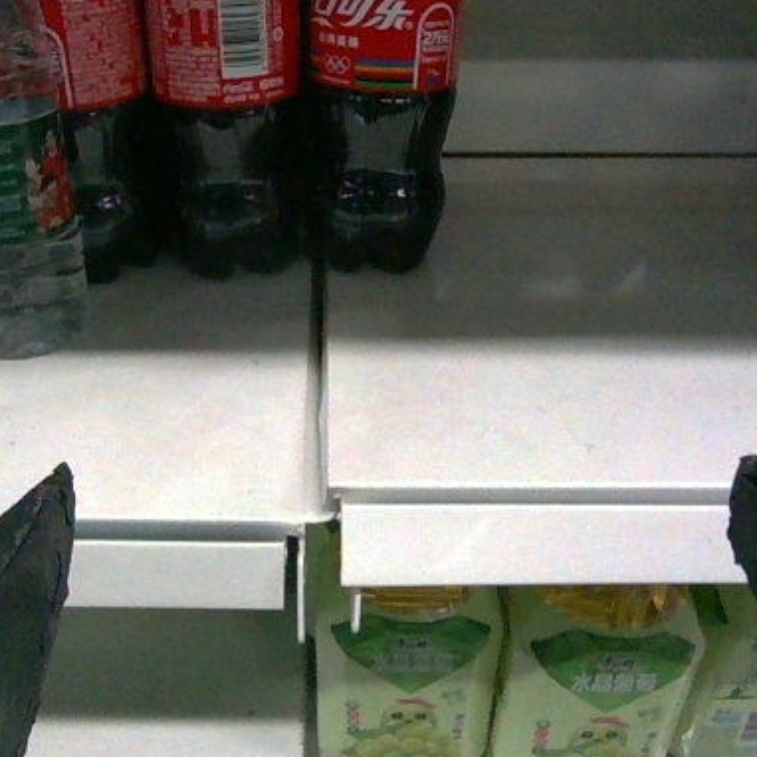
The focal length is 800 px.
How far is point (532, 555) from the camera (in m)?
0.297
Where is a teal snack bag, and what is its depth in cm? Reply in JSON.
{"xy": [603, 658], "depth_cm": 39.2}
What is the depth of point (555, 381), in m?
0.361
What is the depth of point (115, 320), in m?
0.418
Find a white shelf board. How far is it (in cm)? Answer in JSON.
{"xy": [549, 397], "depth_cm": 35.0}
